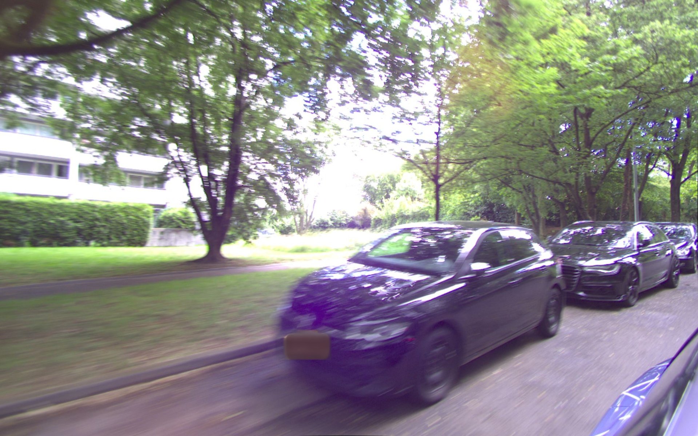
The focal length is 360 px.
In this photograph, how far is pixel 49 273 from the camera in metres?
10.2

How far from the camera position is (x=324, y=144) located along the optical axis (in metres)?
12.5

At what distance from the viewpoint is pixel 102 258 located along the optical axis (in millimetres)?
13708

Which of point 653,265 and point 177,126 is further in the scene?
point 177,126

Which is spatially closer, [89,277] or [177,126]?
[89,277]

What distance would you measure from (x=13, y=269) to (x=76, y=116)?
8.81 m

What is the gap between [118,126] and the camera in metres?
14.4

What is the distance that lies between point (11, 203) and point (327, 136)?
56.8 ft

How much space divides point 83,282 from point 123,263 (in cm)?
310

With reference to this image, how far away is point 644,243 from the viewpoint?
682 centimetres

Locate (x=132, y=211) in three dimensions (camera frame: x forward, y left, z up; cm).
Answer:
(2135, 1254, 14)

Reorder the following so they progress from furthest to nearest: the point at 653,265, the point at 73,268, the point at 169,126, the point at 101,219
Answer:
1. the point at 101,219
2. the point at 169,126
3. the point at 73,268
4. the point at 653,265

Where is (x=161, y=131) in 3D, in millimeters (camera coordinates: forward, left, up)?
(12965, 6570, 2844)

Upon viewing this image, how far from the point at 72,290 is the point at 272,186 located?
840 cm

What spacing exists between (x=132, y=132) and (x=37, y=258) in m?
5.70

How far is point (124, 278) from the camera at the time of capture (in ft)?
30.9

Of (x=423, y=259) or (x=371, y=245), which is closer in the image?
(x=371, y=245)

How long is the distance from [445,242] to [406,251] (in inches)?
20.8

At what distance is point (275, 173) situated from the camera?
15060 mm

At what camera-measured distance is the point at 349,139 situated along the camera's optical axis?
12.7 metres

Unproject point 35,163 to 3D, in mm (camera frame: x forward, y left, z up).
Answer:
(25920, 22176, 3487)

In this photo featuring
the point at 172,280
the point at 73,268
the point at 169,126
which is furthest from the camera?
the point at 169,126

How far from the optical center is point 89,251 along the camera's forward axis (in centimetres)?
1667
